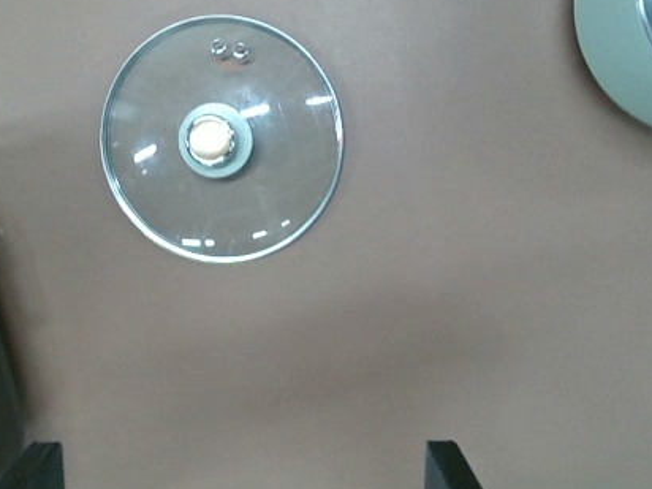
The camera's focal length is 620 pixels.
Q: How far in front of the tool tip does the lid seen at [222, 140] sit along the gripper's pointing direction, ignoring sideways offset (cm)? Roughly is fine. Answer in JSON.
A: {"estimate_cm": 39}
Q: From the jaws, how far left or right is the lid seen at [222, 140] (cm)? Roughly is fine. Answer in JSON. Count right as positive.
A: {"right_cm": -5}
